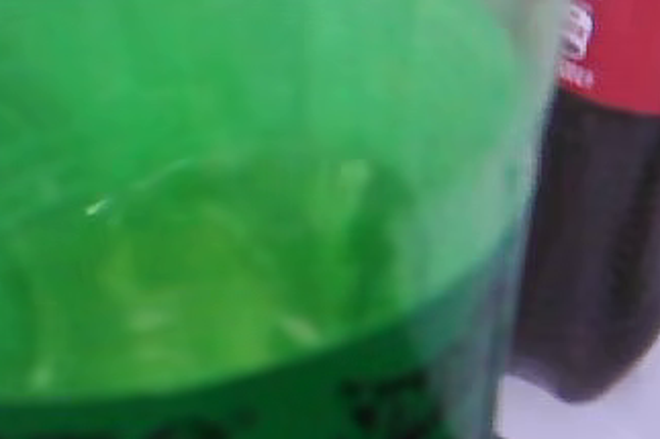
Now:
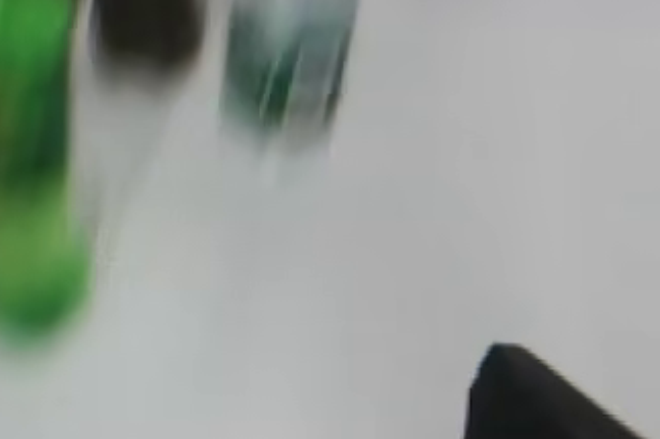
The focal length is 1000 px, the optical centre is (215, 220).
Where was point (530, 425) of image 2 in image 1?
on the gripper
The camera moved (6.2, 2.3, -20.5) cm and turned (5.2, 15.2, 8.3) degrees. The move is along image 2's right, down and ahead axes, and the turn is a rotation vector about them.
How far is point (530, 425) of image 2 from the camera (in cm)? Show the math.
Match in image 1: it moves with the camera, so can't triangulate
Depth by eye: about 10.0 cm
